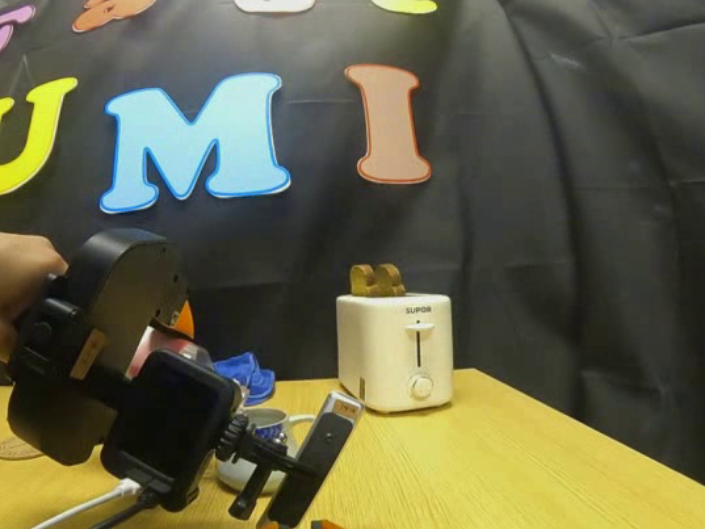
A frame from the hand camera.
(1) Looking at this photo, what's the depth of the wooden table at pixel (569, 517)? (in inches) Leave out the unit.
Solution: 8.4
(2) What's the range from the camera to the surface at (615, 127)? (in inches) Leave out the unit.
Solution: 25.4
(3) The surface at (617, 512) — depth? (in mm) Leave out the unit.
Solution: 207
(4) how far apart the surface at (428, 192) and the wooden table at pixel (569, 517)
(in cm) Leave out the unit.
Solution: 68.9
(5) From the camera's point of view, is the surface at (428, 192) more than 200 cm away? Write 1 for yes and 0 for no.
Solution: 0
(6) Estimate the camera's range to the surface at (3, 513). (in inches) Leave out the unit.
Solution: 7.4
